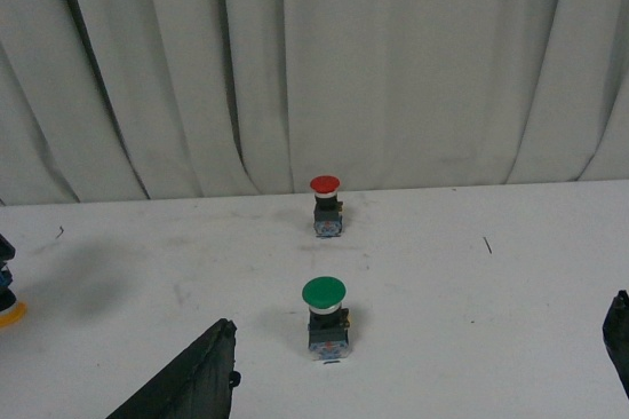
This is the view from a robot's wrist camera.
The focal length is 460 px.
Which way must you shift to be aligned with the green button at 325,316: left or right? Left.
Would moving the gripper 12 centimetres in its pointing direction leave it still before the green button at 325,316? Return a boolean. True
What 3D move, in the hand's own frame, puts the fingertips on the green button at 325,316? Left by 4.5 centimetres / down by 20.1 centimetres / forward by 22.2 centimetres.
